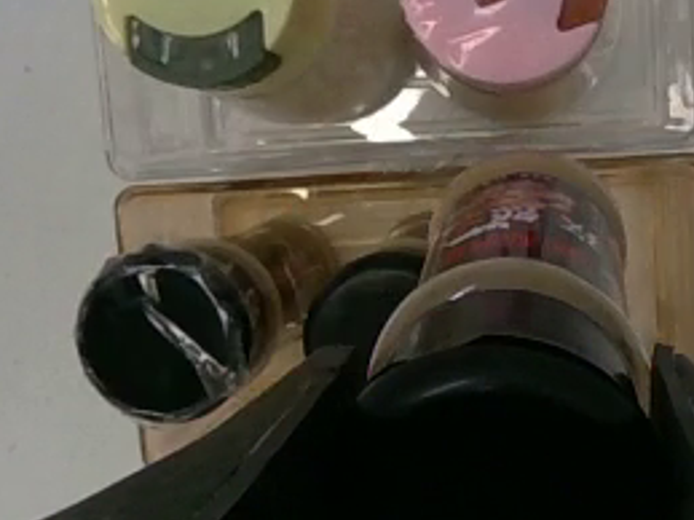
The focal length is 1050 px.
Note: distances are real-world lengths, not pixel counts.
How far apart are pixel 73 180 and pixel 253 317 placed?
0.14 meters

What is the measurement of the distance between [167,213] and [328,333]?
0.07 metres

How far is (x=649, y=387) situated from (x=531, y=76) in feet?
0.35

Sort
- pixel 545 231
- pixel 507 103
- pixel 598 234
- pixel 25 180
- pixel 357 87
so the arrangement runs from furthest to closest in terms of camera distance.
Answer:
pixel 25 180 > pixel 357 87 > pixel 507 103 > pixel 598 234 > pixel 545 231

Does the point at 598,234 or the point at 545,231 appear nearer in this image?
the point at 545,231

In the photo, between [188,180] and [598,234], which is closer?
[598,234]

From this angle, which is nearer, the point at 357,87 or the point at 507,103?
the point at 507,103

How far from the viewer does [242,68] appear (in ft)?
0.79

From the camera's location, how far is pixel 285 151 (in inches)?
12.04

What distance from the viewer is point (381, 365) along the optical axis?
0.451 ft

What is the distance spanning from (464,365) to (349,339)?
12.4cm

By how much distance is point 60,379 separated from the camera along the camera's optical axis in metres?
0.38

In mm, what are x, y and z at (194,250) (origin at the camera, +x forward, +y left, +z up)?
(253, 34, 2)

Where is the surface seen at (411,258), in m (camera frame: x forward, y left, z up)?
(0.244, -0.015, 0.000)

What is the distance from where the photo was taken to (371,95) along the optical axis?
31.4 centimetres

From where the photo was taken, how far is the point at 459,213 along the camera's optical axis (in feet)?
0.64

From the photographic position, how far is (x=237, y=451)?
0.11 metres

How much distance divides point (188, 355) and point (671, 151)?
0.430 feet

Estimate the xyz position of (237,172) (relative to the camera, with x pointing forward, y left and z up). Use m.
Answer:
(0.294, 0.029, 0.024)

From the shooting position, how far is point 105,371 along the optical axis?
0.835 ft

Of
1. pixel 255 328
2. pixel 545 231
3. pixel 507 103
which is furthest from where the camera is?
pixel 507 103

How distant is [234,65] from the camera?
0.24 m
